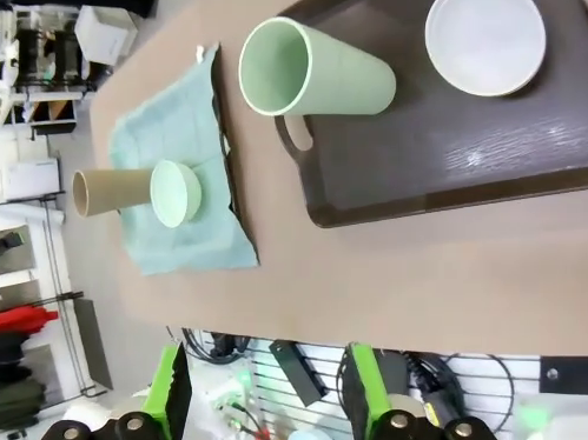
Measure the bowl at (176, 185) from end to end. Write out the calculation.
Physical size ≈ 10.5 cm
Endpoints: (176, 162), (176, 226)
Size in pixels = 226 - 162 = 64 px
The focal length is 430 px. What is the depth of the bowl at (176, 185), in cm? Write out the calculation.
Depth = focal length · physical size / size in pixels = 430 · 10.5 / 64 = 70.5 cm
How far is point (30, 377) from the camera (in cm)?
365.1
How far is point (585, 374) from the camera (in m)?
0.43
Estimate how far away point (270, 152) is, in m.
0.59
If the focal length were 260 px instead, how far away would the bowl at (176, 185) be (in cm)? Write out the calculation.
Depth = focal length · physical size / size in pixels = 260 · 10.5 / 64 = 42.7 cm
